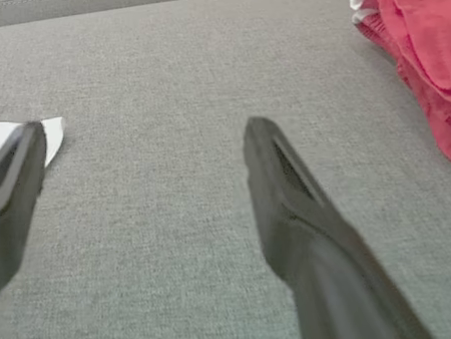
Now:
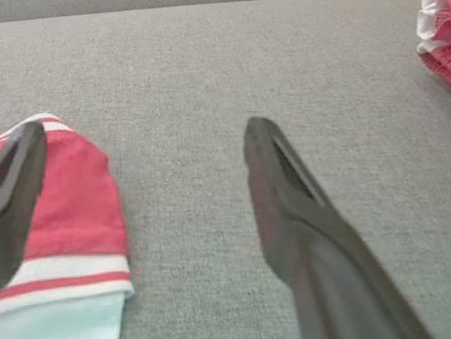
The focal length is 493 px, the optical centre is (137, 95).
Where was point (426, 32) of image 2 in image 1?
[357, 3]
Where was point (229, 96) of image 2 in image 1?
[189, 72]
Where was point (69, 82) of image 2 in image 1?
[46, 71]
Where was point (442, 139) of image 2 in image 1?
[374, 92]
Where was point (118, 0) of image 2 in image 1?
[94, 6]
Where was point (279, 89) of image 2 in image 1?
[233, 63]
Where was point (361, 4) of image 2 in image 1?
out of view
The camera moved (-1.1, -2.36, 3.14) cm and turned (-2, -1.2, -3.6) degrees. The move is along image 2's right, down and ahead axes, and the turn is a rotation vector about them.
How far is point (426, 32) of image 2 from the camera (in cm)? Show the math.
Match in image 1: (357, 3)
Lens distortion: small
With the camera's turn undone = (357, 3) rotated by (2, 1.2, 3.6) degrees = (377, -1)
Shift in x = 377 - 426 = -49 px
Pixels from centre = 377 - 137 = 240 px
Depth = (focal length × move right - pixels from centre × move ahead) / shift = (493 × (-1.1) - 240 × 3.14) / (-49) = (-542.3 - 753.6) / (-49) = -1295.9 / (-49) = 26.4 cm
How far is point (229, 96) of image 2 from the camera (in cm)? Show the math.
Match in image 1: (189, 72)
Lens distortion: small
With the camera's turn undone = (189, 72) rotated by (2, 1.2, 3.6) degrees = (201, 58)
Shift in y = 58 - 96 = -38 px
Pixels from centre = 58 - 95 = -37 px
Depth = (focal length × move down - pixels from centre × move ahead) / shift = (493 × (-2.36) - (-37) × 3.14) / (-38) = (-1163.48 - (-116.18)) / (-38) = -1047.3 / (-38) = 27.6 cm
